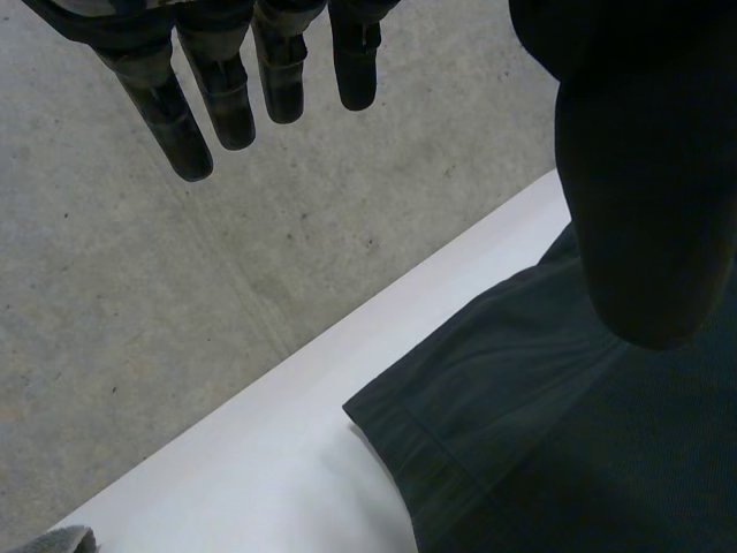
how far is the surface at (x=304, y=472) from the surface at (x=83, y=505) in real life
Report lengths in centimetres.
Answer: roughly 39.8 cm
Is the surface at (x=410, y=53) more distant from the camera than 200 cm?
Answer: no
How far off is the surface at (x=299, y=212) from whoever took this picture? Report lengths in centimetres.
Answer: roughly 69.3 cm
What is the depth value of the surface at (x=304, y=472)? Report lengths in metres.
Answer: roughly 0.346 m
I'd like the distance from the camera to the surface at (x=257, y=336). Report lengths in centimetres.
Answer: roughly 66.1 cm
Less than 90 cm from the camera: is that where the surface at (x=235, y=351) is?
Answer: yes
